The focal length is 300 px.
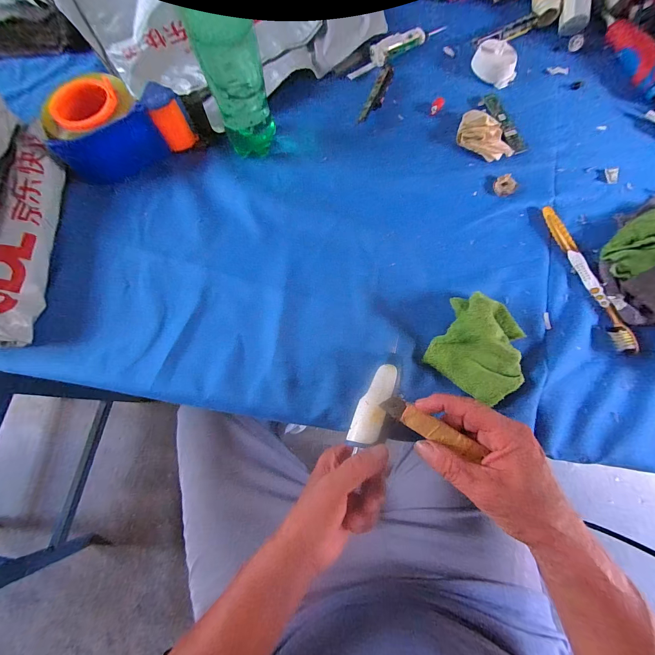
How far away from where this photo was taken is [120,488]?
0.91 m

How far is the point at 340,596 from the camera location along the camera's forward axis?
1.066 feet

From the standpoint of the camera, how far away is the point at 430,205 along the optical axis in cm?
37.2

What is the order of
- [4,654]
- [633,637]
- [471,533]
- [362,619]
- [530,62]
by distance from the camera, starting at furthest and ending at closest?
[4,654] → [530,62] → [471,533] → [362,619] → [633,637]

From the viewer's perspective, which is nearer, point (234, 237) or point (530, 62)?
point (234, 237)

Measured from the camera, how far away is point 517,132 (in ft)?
1.28

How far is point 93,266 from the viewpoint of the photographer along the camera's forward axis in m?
0.36

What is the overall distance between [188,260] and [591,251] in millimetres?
472

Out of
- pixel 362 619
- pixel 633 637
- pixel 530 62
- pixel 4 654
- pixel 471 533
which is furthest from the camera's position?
pixel 4 654

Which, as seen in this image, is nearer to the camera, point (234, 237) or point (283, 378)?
point (283, 378)

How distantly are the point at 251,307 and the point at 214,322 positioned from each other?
4.6cm

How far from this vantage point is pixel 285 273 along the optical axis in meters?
0.35

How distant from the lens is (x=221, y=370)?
32.7cm

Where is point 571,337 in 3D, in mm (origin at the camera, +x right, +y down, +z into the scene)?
(261, 10, 322)

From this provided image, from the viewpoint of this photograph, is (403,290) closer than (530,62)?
Yes

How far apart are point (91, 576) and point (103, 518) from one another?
0.439 feet

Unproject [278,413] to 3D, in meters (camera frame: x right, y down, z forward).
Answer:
(-0.051, 0.089, 0.313)

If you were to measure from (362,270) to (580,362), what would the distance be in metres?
0.25

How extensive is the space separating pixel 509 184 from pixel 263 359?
0.36m

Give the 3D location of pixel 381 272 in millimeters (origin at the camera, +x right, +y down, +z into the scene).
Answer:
(63, -64, 350)

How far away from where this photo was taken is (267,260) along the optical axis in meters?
0.35

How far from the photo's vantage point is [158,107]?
13.59 inches

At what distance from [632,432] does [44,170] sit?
2.293 ft
